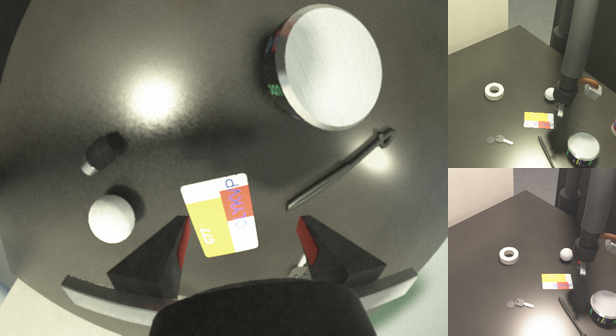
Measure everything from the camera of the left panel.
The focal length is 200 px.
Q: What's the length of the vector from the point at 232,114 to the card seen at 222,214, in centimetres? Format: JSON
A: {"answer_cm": 8.6}
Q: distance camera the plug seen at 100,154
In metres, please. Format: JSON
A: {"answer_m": 0.123}
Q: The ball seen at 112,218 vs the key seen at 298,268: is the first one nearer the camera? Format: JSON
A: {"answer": true}
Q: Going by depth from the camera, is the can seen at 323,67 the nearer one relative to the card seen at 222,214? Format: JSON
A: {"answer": true}
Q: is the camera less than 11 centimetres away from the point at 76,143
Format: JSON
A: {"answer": false}
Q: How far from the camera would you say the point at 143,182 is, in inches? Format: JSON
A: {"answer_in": 6.2}
